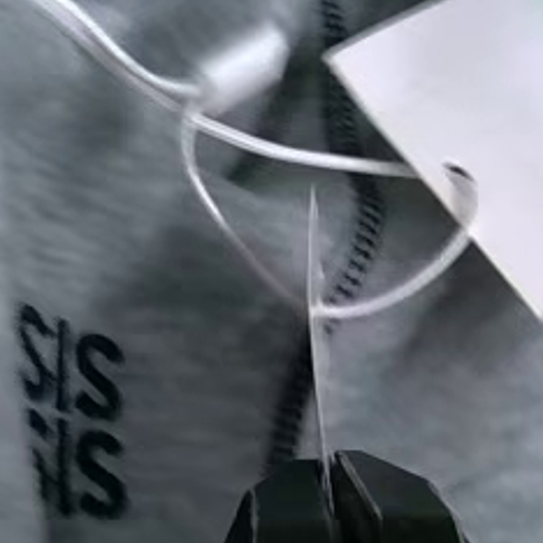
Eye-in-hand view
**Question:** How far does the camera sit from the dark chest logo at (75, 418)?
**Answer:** 96 millimeters

